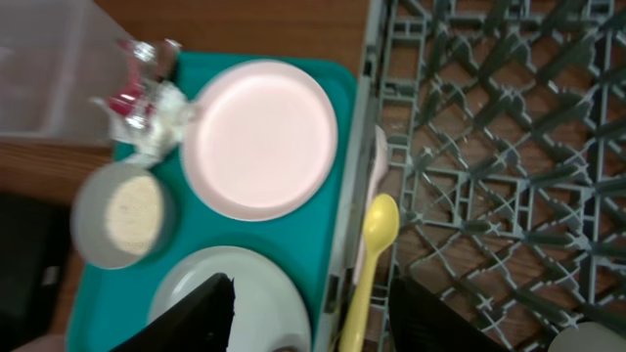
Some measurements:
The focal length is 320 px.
[request] How much more must the gripper move forward for its fingers to be level with the grey rack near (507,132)? Tell me briefly.
[reply] About 23.2 centimeters, forward only.
[request] After going 40 centimeters forward, am I still short of the yellow spoon?
[reply] no
